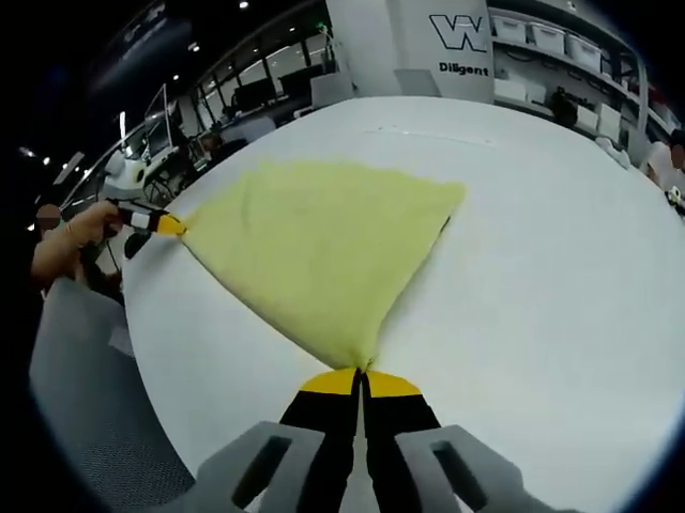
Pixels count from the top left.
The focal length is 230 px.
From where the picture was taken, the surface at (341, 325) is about 141 mm away.
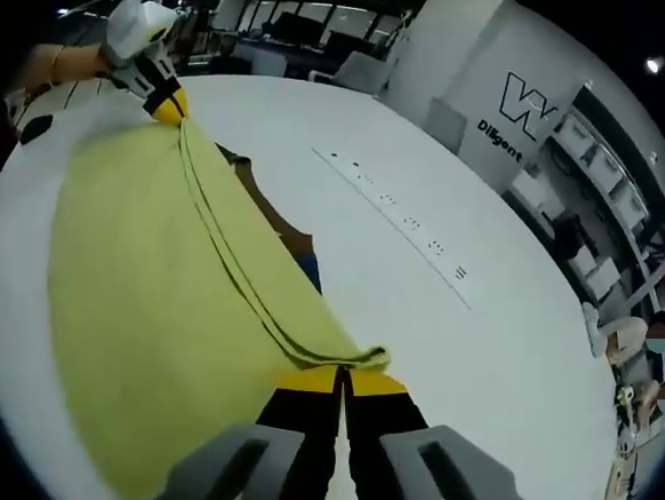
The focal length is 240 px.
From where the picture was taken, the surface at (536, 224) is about 1423 mm away.
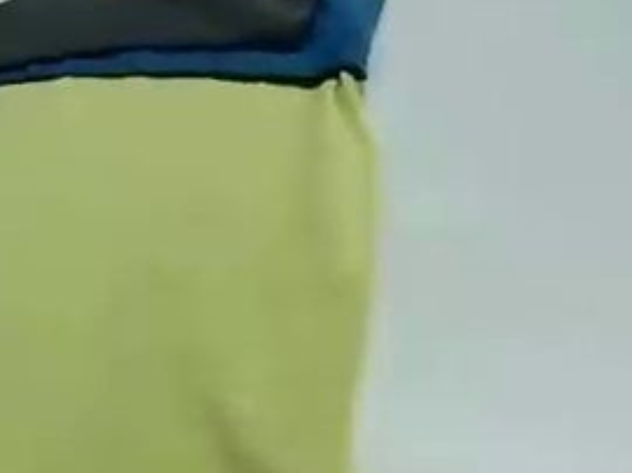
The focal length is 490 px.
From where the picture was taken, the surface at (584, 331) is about 167 mm away.
